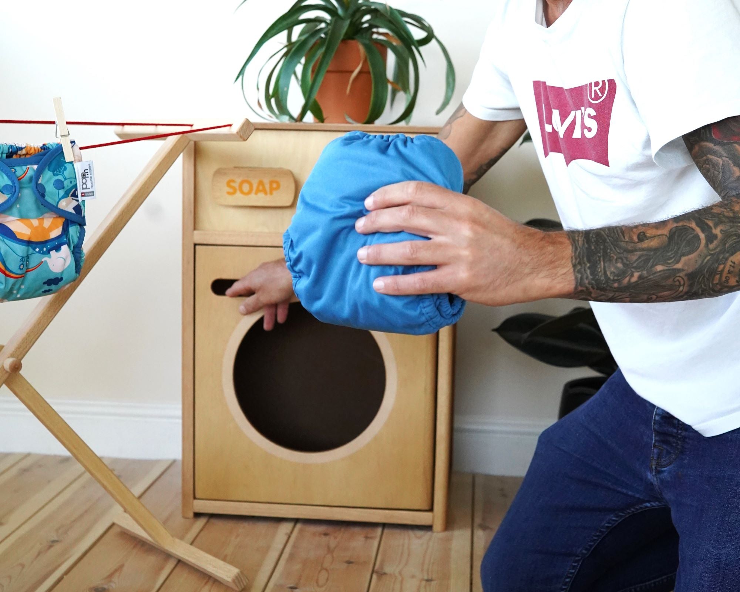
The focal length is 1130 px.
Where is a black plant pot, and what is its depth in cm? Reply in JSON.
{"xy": [578, 393], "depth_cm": 158.9}
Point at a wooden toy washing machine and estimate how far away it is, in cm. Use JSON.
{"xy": [301, 369], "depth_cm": 161.8}
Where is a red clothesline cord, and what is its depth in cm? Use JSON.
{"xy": [155, 137], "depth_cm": 135.3}
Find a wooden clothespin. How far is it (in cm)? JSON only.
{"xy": [63, 130], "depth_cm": 119.8}
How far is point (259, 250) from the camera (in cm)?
151.9
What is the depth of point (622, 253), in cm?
102.2
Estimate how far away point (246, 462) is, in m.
1.572
